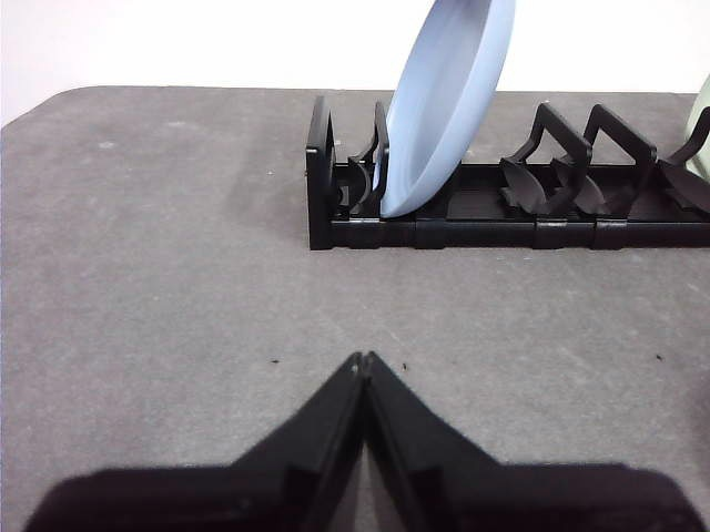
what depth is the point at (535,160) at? around 526 mm
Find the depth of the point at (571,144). around 384 mm
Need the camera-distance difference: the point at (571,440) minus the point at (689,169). around -219 mm
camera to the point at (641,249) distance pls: around 385 mm
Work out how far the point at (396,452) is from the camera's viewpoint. around 82 mm
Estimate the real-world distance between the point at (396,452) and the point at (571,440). around 198 mm
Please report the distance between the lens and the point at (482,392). around 270 mm
